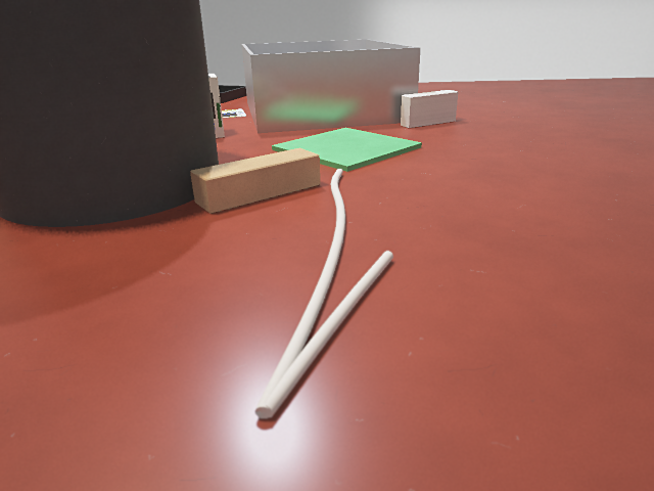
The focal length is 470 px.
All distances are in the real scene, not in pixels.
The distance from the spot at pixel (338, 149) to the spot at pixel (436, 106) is 16.7 cm.
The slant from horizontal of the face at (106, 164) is 89°.
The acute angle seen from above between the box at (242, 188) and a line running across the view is 36°.
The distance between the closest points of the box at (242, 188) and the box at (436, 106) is 20.2 cm.
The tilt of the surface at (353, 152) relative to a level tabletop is 0°.
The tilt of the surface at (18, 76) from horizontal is 89°.
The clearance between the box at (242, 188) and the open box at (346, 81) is 17.1 cm.
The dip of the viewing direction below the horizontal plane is 26°.
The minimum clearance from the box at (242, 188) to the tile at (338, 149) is 3.6 cm.
